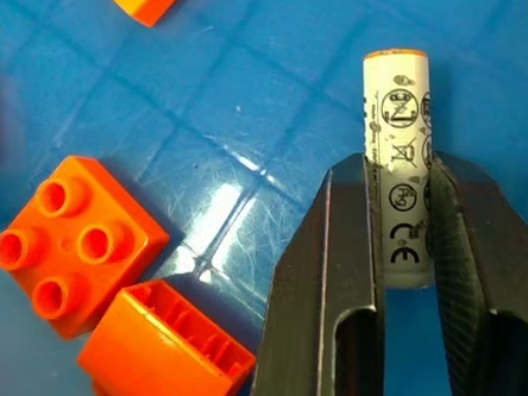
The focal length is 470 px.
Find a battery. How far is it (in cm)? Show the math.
Pixel: (396, 73)
Opposite edges: (396, 49), (401, 286)
Span in the image = √((401 - 396)² + (286 - 49)²) = 237 px
True span ≈ 4.7 cm
Distance from the camera = focal length · true span / span in the image = 470 · 4.7 / 237 = 9.3 cm
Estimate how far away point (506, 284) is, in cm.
6.1
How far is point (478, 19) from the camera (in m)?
0.112
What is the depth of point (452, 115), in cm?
11.0
